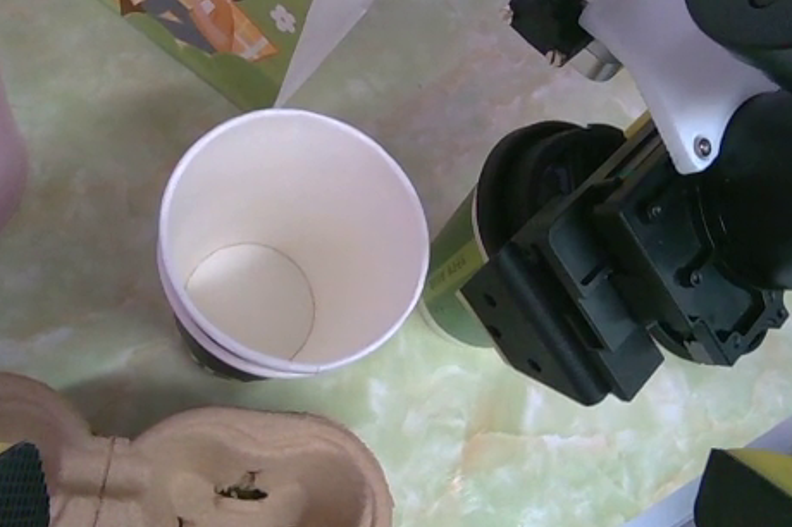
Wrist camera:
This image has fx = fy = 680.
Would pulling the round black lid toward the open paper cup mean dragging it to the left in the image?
yes
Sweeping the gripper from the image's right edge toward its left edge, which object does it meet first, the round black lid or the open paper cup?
the round black lid
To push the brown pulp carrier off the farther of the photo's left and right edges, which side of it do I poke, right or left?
left
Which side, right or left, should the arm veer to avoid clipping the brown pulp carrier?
right
